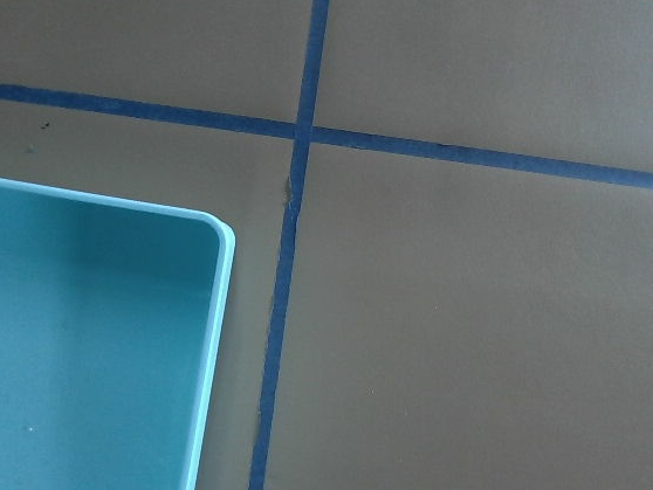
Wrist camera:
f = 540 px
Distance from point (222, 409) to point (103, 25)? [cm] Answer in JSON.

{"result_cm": 25.7}

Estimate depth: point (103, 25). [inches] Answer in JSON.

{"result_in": 13.2}

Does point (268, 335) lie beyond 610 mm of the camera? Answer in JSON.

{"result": false}

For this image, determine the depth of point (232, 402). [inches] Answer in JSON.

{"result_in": 14.0}

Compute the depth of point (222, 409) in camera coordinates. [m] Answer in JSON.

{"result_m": 0.355}

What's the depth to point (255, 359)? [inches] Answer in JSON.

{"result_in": 13.9}

